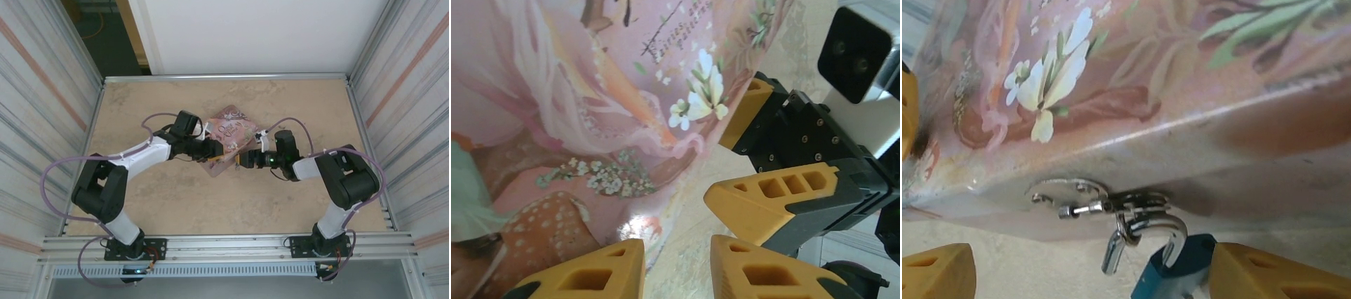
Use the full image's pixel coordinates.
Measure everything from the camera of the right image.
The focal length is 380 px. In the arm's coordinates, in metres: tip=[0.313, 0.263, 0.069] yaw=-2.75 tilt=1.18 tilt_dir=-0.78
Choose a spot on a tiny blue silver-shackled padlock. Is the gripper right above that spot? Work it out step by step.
Tiny blue silver-shackled padlock: pixel (1175, 273)
Spot straight below the gripper: (1159, 276)
Error right in the picture: about 0.003 m
Error up in the picture: about 0.001 m
Picture right, in the arm's axes = (cos(yaw), sin(yaw)) = (cos(-2.75), sin(-2.75)) = (-0.924, -0.382)
Picture up, in the arm's axes = (-sin(yaw), cos(yaw)) = (0.382, -0.924)
Move = error right * picture right + error up * picture up = 0.003 * (-0.924, -0.382) + 0.001 * (0.382, -0.924) = (-0.002, -0.002) m
Target = tip + move = (0.313, 0.263) + (-0.002, -0.002) = (0.311, 0.261) m
Length of the move = sqrt((-0.002)^2 + (-0.002)^2) = 0.003 m
Lined up (within 0.02 m)? 0.003 < 0.02, so yes
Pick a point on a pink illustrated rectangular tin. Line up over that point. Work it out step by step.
Pink illustrated rectangular tin: pixel (1169, 20)
Spot straight below the gripper: (1159, 276)
Error right in the picture: about 0.046 m
Error up in the picture: about 0.028 m
Picture right, in the arm's axes = (cos(yaw), sin(yaw)) = (cos(-2.75), sin(-2.75)) = (-0.924, -0.382)
Picture up, in the arm's axes = (-sin(yaw), cos(yaw)) = (0.382, -0.924)
Move = error right * picture right + error up * picture up = 0.046 * (-0.924, -0.382) + 0.028 * (0.382, -0.924) = (-0.032, -0.043) m
Target = tip + move = (0.313, 0.263) + (-0.032, -0.043) = (0.281, 0.220) m
Length of the move = sqrt((-0.032)^2 + (-0.043)^2) = 0.054 m
Lined up before moving (within 0.02 m)? 0.054 >= 0.02, so no
